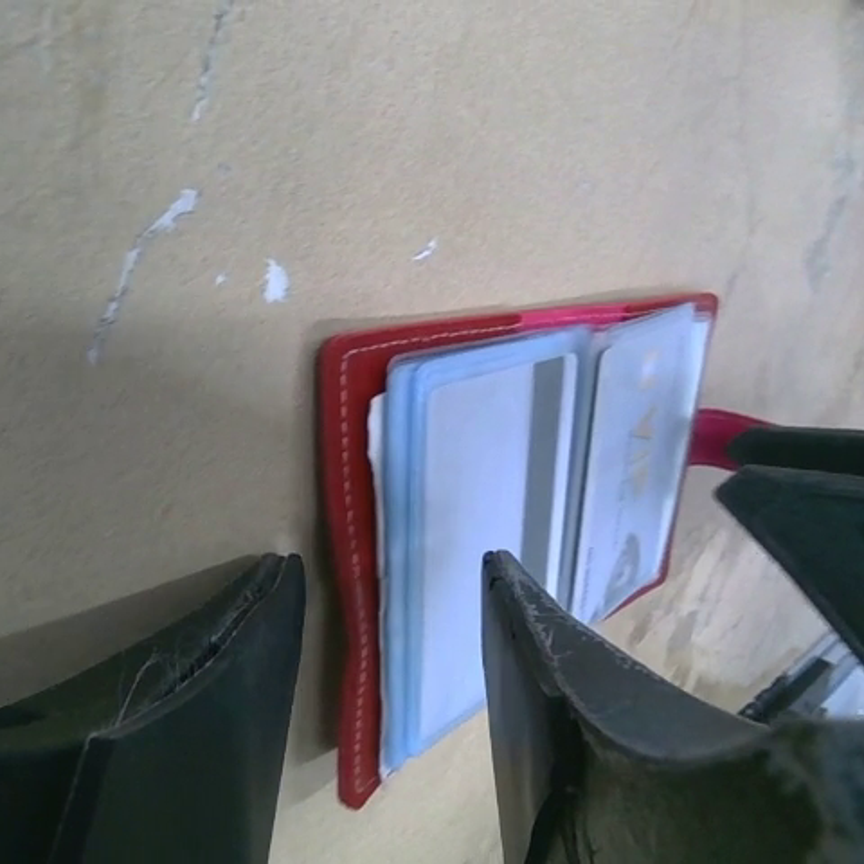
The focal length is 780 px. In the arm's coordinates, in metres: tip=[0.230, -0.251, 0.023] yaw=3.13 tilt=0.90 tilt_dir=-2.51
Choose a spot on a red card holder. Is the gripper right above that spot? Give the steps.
Red card holder: pixel (357, 355)
Spot straight below the gripper: (353, 551)
Gap right in the picture: about 0.004 m
Gap up in the picture: about 0.040 m
Picture right, in the arm's axes = (cos(yaw), sin(yaw)) = (cos(3.13), sin(3.13)) = (-1.000, 0.012)
Picture up, in the arm's axes = (-sin(yaw), cos(yaw)) = (-0.012, -1.000)
Move = gap right * picture right + gap up * picture up = 0.004 * (-1.000, 0.012) + 0.040 * (-0.012, -1.000) = (-0.004, -0.040) m
Target = tip + move = (0.230, -0.251) + (-0.004, -0.040) = (0.226, -0.291) m
Length of the move = sqrt((-0.004)^2 + (-0.040)^2) = 0.040 m
Lined up (within 0.02 m)? 0.040 >= 0.02, so no
